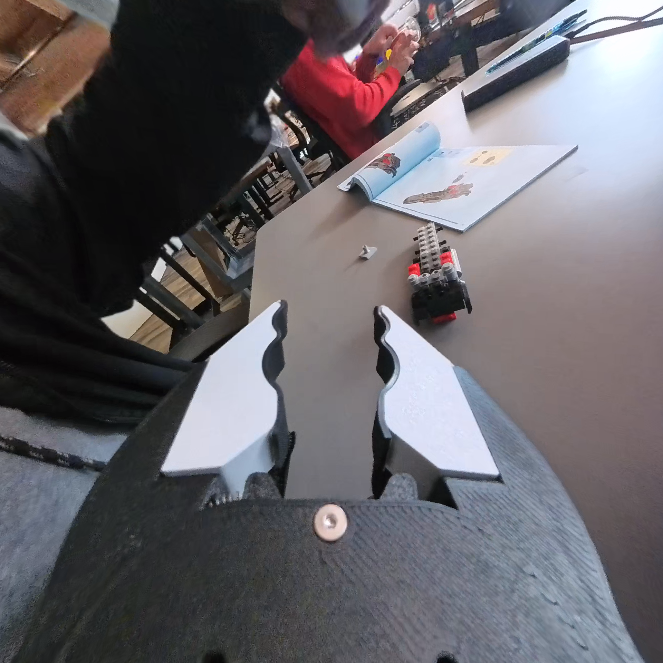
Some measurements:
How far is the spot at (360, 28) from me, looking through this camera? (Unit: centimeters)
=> 14.2cm
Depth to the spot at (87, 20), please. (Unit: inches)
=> 142.4in
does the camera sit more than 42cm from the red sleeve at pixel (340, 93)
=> Yes
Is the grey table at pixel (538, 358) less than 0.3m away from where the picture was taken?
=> Yes
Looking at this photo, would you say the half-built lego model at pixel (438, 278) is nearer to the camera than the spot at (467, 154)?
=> Yes
